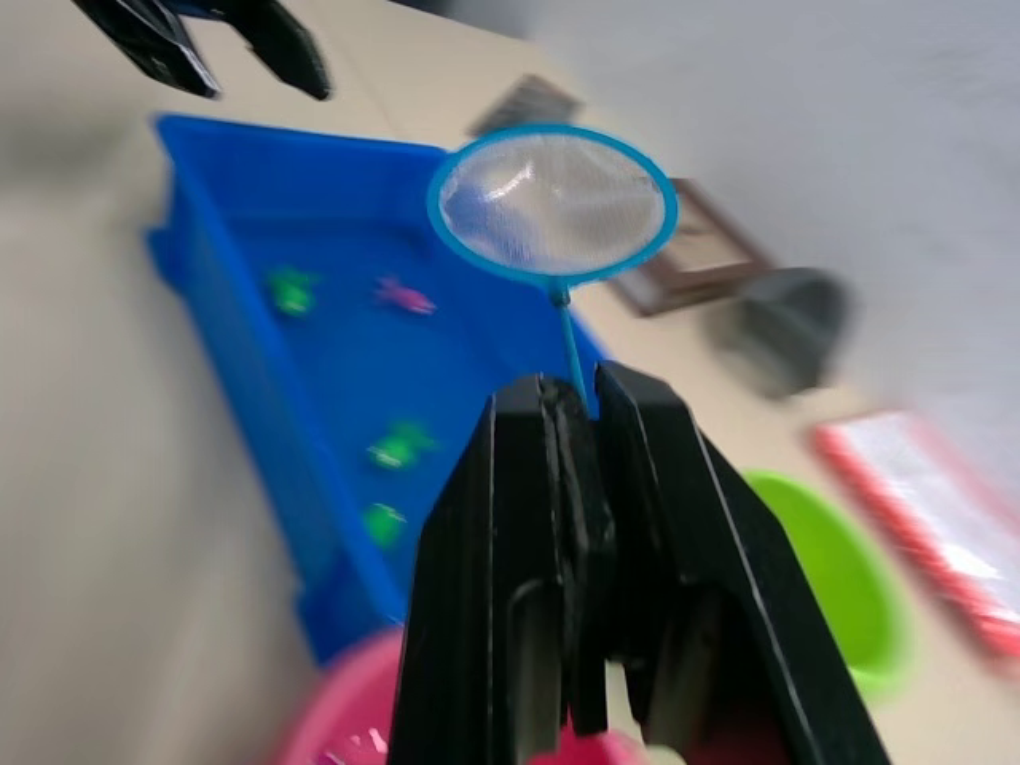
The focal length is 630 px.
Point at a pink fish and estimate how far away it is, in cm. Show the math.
Position in the image: (391, 290)
Opposite edges: (378, 285), (435, 308)
Size in the image = sqrt((435 - 378)^2 + (308 - 285)^2) = 61 px
Real size ≈ 3.8 cm
Distance from the camera = focal length * real size / size in the image = 630 * 3.8 / 61 = 39.2 cm
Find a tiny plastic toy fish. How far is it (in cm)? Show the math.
Position in the image: (292, 286)
Opposite edges: (268, 287), (313, 295)
Size in the image = sqrt((313 - 268)^2 + (295 - 287)^2) = 46 px
Real size ≈ 2.4 cm
Distance from the camera = focal length * real size / size in the image = 630 * 2.4 / 46 = 32.9 cm
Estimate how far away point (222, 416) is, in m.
0.296
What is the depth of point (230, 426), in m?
0.294
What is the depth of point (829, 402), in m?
0.619
